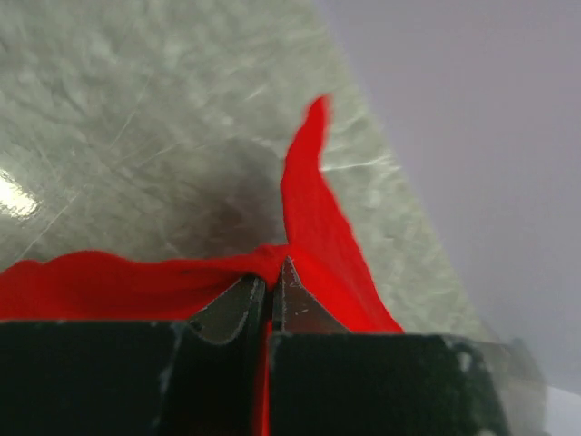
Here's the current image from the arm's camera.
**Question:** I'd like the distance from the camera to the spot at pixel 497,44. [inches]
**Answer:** 13.3 inches.

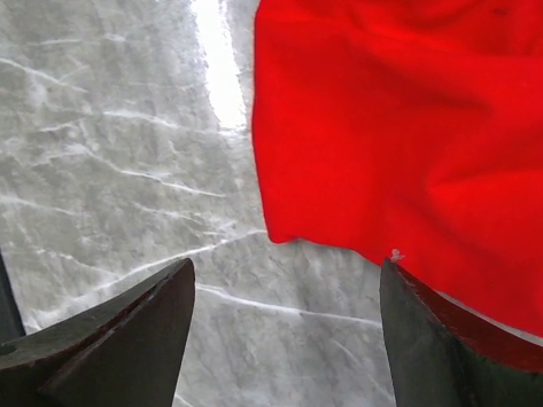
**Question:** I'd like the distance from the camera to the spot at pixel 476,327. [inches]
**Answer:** 3.4 inches.

